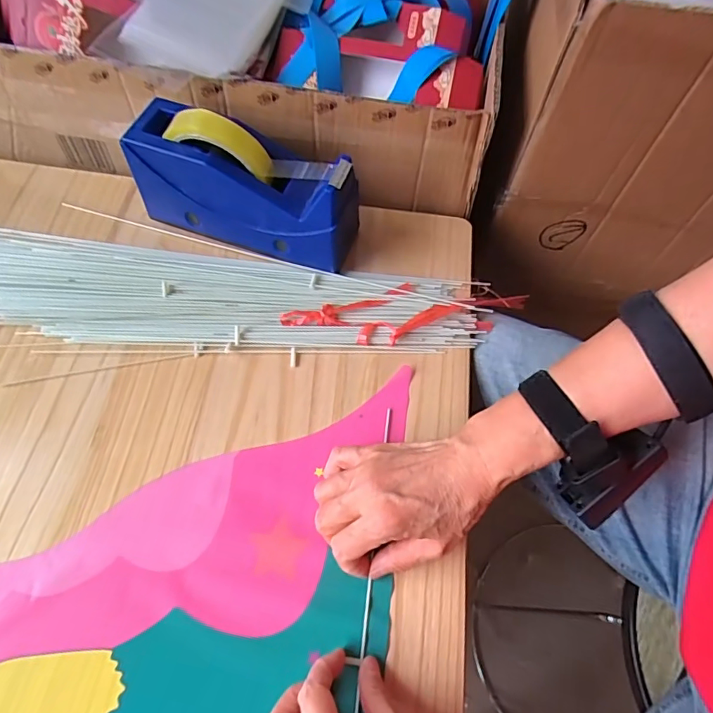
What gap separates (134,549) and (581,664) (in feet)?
2.48

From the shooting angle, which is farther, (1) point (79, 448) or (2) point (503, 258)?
(2) point (503, 258)

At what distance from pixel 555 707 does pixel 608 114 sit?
82.5 centimetres

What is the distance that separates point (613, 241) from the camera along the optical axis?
561mm

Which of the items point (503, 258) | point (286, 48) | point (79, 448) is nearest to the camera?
point (79, 448)

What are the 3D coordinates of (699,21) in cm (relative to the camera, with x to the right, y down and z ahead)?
(25.5, -24.8, 36.2)

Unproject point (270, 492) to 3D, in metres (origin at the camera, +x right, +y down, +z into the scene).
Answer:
(-0.067, 0.106, 0.379)

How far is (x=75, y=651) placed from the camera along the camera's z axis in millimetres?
328

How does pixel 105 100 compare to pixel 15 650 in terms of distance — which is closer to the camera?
pixel 15 650

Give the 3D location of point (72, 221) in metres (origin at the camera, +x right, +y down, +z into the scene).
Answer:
(-0.292, -0.139, 0.503)

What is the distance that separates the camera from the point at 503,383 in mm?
434

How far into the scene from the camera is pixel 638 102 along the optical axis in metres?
0.42

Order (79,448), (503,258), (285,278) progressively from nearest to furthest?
(79,448)
(285,278)
(503,258)

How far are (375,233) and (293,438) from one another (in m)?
0.25

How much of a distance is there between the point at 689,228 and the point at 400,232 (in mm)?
313

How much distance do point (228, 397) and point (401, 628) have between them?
223 mm

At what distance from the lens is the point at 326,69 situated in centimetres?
49.4

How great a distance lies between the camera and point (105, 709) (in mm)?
314

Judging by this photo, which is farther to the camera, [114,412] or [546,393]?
[114,412]

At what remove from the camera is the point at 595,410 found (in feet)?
0.95

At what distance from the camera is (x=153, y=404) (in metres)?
0.41

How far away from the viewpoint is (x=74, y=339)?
43.0 centimetres

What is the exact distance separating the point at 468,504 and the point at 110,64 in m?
0.50
